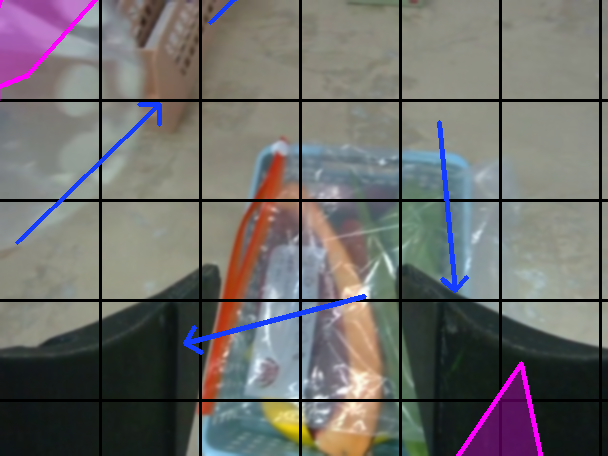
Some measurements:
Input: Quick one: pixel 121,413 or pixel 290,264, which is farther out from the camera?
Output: pixel 290,264
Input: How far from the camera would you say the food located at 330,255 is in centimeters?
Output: 34.9
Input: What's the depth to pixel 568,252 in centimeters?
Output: 39.1
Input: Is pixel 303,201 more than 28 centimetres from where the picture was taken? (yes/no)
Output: yes
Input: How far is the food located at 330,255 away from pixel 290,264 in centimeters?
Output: 3.9
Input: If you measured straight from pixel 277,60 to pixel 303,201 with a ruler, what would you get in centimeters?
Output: 27.7
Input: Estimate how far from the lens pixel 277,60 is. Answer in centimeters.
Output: 53.4
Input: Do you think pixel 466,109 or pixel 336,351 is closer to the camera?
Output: pixel 336,351
